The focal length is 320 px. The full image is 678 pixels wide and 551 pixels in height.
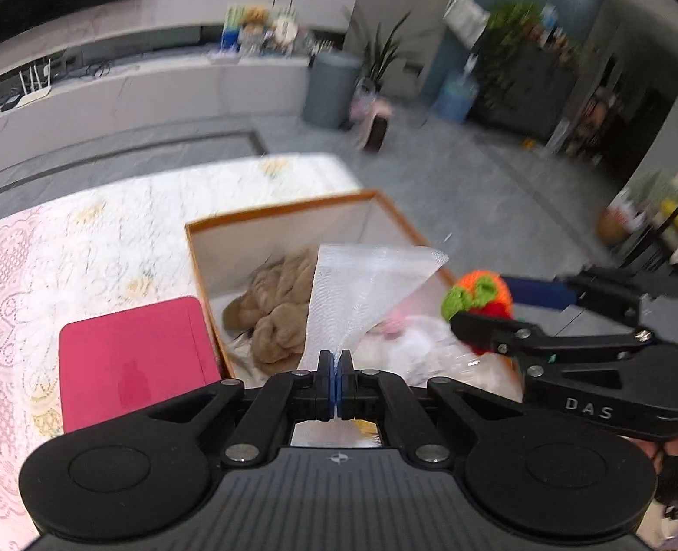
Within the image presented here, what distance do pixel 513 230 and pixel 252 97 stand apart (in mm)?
1377

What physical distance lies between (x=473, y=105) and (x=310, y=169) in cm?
220.7

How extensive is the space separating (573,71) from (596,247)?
1786 mm

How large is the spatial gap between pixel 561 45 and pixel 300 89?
230.9 centimetres

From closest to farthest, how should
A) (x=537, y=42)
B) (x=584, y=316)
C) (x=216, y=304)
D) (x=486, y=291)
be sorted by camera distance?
(x=486, y=291) → (x=216, y=304) → (x=584, y=316) → (x=537, y=42)

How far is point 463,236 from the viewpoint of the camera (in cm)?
117.9

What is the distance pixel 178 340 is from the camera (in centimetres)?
17.4

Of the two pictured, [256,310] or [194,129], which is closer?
[256,310]

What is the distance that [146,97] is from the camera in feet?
3.54

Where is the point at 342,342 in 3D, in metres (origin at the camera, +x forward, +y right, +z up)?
(0.149, 0.002, -0.031)

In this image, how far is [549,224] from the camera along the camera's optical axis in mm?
1490

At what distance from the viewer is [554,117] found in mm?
2325

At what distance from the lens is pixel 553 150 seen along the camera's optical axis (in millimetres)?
2486

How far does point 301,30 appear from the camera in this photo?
1328 millimetres

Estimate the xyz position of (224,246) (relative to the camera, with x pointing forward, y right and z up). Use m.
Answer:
(0.275, -0.102, 0.026)

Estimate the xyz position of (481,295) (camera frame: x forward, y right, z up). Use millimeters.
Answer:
(167, 79, -11)

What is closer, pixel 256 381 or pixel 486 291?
pixel 486 291

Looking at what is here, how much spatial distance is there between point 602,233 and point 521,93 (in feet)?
4.11

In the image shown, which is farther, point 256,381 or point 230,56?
point 230,56

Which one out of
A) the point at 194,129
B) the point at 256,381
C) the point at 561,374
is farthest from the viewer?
the point at 194,129

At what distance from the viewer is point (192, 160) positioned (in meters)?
1.11

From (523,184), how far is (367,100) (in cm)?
107.5

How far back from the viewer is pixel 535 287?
0.566 feet
